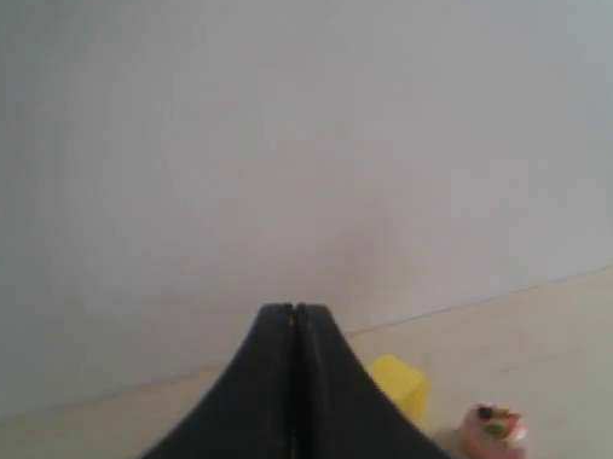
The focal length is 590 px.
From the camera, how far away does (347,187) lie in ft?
2.417

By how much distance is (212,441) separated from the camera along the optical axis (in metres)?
0.072

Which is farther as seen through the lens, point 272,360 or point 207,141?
point 207,141

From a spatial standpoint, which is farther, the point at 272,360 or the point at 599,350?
the point at 599,350

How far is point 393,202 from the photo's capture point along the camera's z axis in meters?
0.776

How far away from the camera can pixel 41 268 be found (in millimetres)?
629

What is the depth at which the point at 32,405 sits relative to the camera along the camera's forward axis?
2.318 feet

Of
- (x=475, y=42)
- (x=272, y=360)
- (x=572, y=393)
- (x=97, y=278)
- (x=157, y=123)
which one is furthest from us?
(x=572, y=393)

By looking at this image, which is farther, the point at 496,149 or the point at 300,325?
the point at 496,149

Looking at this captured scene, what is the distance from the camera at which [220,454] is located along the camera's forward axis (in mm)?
69

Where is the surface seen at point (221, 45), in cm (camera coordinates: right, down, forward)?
(-8.5, -18.6, 58.8)

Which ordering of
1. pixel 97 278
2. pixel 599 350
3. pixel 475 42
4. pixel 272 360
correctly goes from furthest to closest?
1. pixel 599 350
2. pixel 475 42
3. pixel 97 278
4. pixel 272 360

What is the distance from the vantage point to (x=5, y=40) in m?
0.510

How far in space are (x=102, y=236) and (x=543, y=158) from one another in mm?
600

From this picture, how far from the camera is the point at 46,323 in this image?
2.174ft

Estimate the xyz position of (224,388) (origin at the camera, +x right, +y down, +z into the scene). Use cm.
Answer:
(-1.2, 2.2, 8.5)

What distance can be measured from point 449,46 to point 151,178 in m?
0.376

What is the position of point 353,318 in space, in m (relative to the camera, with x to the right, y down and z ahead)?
(0.066, 0.124, 0.849)

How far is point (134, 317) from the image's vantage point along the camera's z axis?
70.4cm

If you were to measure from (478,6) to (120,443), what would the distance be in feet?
2.110

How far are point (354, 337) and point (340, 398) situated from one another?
779 mm

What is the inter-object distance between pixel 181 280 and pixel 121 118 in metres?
0.213

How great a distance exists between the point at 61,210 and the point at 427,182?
448 millimetres
